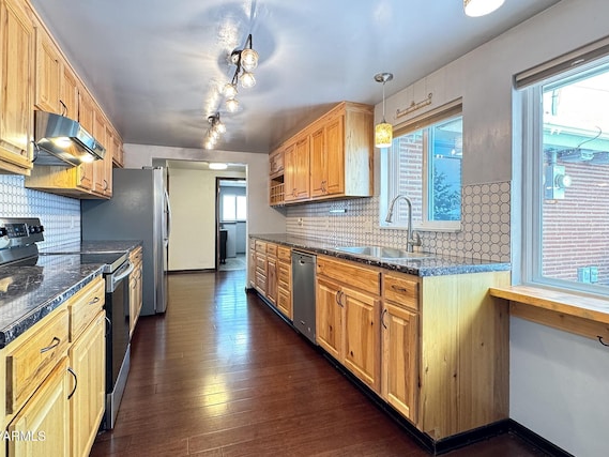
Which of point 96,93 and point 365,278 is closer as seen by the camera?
point 365,278

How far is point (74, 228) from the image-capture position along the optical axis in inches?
128

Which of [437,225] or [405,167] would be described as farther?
[405,167]

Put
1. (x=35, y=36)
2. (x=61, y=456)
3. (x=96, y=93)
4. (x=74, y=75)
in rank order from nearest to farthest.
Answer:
1. (x=61, y=456)
2. (x=35, y=36)
3. (x=74, y=75)
4. (x=96, y=93)

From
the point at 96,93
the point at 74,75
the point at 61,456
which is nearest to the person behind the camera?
the point at 61,456

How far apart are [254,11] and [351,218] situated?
86.5 inches

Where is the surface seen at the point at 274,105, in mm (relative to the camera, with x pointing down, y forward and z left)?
(-1151, 3002, 283)

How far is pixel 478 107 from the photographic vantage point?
201cm

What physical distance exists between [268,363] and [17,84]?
2285mm

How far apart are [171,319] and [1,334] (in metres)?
3.10

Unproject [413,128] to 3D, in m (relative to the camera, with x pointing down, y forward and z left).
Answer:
(-0.80, 2.62, -0.88)

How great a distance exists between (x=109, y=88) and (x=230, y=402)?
258cm

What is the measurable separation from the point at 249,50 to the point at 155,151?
3.35 metres

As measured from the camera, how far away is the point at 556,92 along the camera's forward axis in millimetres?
1787

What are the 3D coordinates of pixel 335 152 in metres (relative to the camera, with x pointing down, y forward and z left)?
(-0.73, 3.09, -0.29)

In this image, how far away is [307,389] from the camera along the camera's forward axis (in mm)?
2168

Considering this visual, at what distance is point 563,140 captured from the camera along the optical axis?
5.79ft

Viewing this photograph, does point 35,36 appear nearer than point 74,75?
Yes

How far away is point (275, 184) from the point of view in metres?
5.07

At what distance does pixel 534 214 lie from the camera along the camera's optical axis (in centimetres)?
183

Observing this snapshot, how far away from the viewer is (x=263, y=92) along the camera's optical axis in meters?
2.68

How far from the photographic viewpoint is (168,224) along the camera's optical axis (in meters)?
4.13

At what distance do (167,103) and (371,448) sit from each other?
306 centimetres
